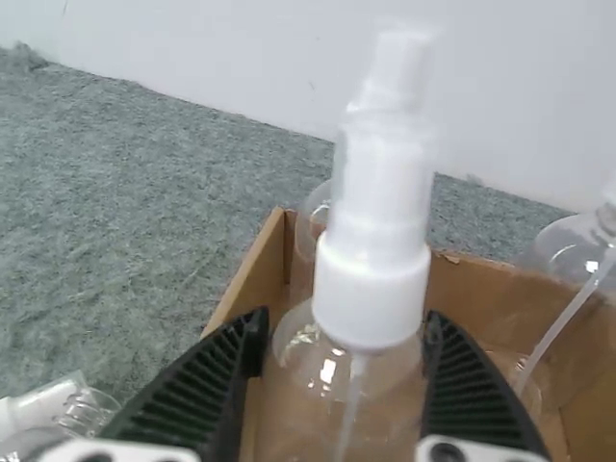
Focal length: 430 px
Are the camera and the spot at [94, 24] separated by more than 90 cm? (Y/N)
N
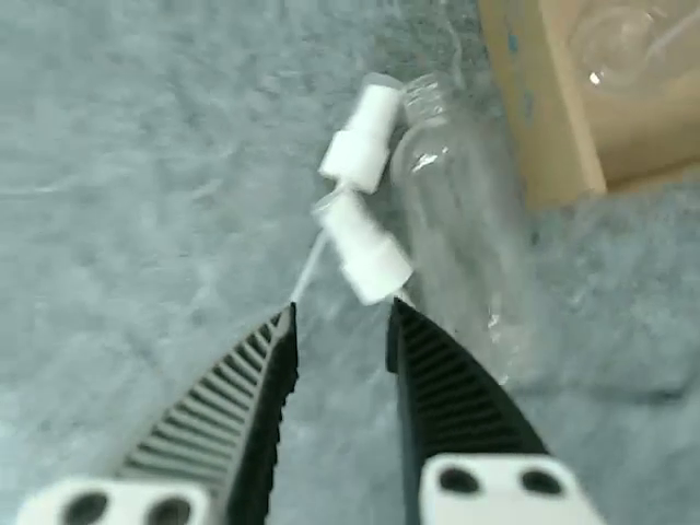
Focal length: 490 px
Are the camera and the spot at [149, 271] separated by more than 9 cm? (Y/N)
Y
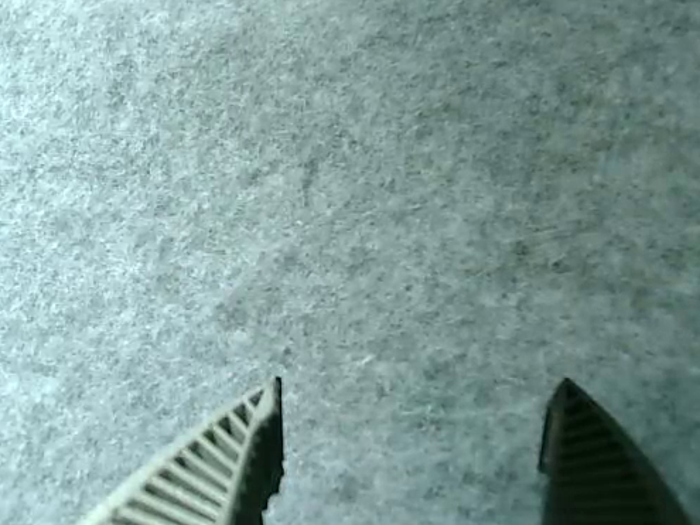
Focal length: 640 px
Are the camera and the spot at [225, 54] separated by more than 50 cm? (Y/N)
N
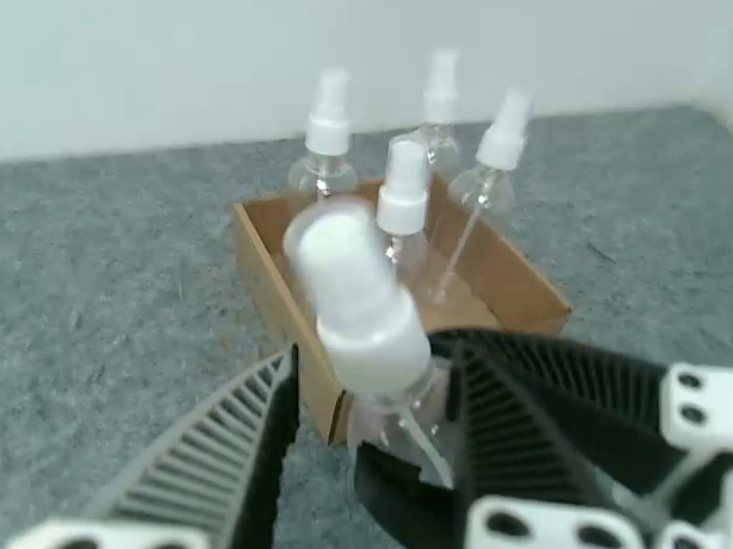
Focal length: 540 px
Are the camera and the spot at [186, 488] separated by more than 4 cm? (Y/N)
Y
